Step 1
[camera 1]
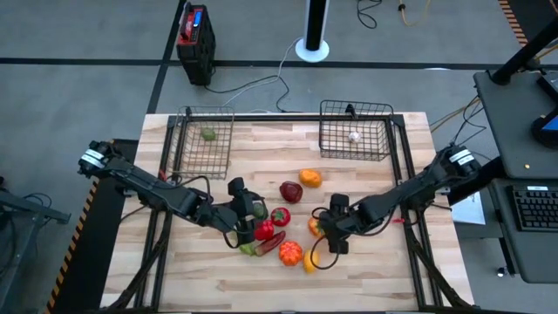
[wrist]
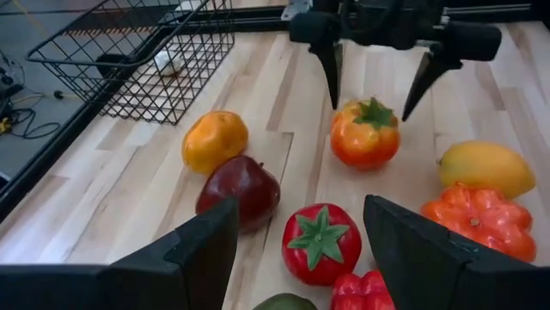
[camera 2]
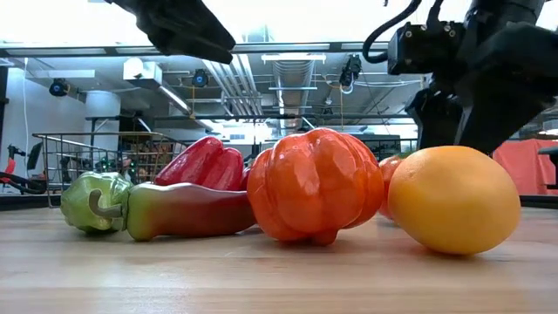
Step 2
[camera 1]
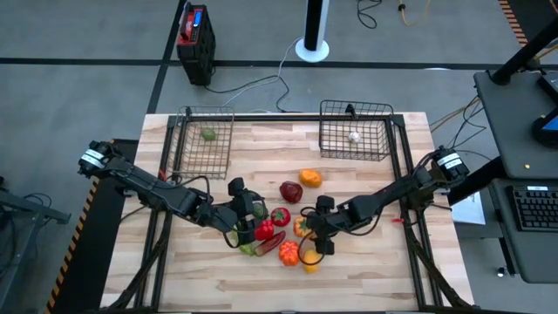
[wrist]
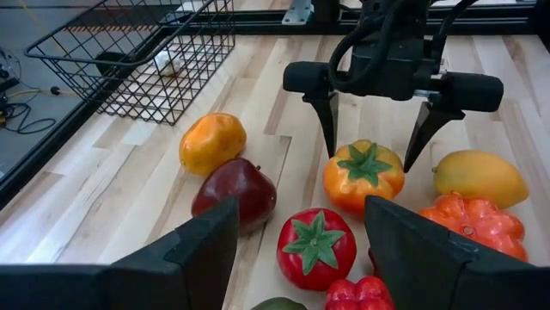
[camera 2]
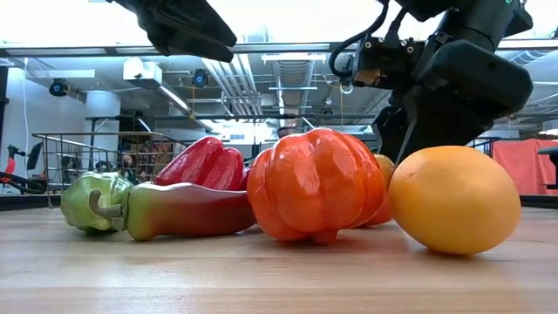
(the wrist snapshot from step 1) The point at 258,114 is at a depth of 42.0 cm.
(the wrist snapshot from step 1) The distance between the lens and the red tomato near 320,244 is 21.9 cm.
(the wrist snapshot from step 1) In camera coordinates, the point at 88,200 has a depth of 36.6 cm.
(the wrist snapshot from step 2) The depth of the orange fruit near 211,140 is 32.1 cm.
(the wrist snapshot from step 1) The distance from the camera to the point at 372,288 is 18.9 cm.
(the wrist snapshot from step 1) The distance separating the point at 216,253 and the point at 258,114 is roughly 35.4 cm.
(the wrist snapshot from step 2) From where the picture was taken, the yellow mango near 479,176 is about 25.3 cm away.
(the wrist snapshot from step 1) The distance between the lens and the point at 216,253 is 7.8 cm.
